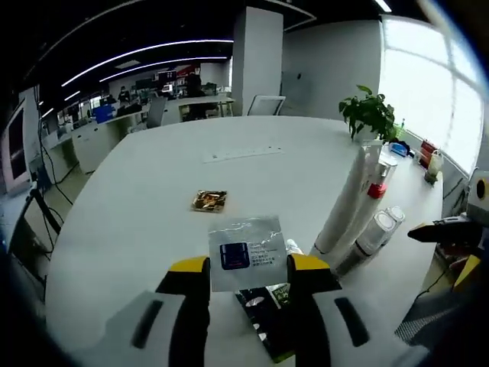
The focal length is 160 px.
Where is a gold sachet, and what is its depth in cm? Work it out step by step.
Position in the image: (209, 200)
Endpoints: (194, 200), (225, 201)
Apparent size = sqrt((225 - 194)^2 + (201 - 200)^2) = 31 px
Actual size ≈ 6.5 cm
Depth = focal length * actual size / apparent size = 160 * 6.5 / 31 = 33.5 cm
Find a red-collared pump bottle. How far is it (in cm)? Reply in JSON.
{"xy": [376, 186], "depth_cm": 15.2}
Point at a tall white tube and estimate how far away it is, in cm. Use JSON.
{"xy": [344, 202], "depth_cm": 14.4}
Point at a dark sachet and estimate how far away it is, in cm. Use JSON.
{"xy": [267, 317], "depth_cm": 14.3}
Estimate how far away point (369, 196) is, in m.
0.155
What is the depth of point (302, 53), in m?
2.390
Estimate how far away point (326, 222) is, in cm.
17.9
